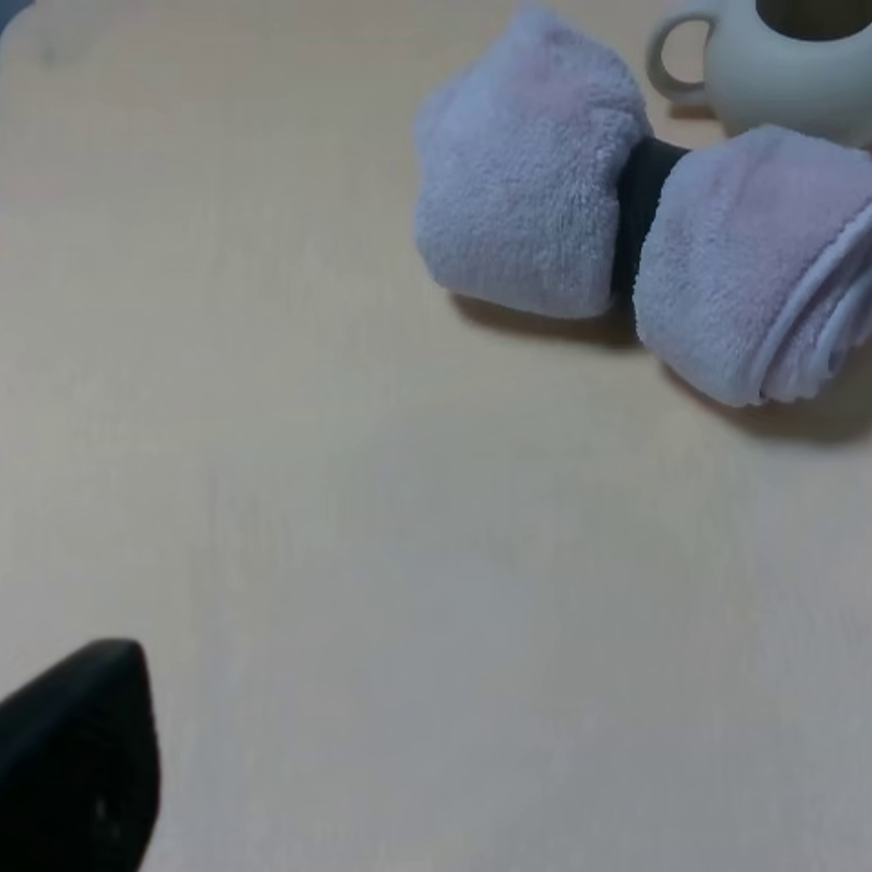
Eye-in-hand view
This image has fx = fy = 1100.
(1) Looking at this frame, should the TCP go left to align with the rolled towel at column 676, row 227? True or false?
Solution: False.
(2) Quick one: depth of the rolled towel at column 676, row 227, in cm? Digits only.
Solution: 37.8
